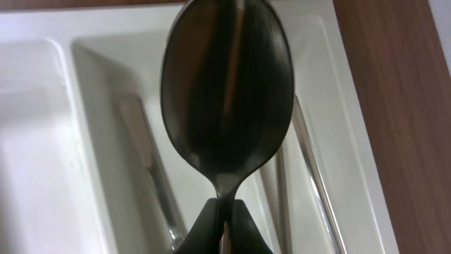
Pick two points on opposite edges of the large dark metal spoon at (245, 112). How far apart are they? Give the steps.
Physical size ≈ 4.8 cm
Endpoints: (162, 112), (291, 112)
Size in the image = 291 − 162 = 129 px
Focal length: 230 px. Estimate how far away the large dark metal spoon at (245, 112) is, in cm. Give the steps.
Distance from the camera = focal length × physical size ÷ size in the image = 230 × 4.8 ÷ 129 = 8.6 cm
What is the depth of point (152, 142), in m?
0.194
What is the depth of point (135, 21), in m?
0.155
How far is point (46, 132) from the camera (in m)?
0.171
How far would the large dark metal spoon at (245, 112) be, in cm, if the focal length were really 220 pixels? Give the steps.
Distance from the camera = focal length × physical size ÷ size in the image = 220 × 4.8 ÷ 129 = 8.2 cm
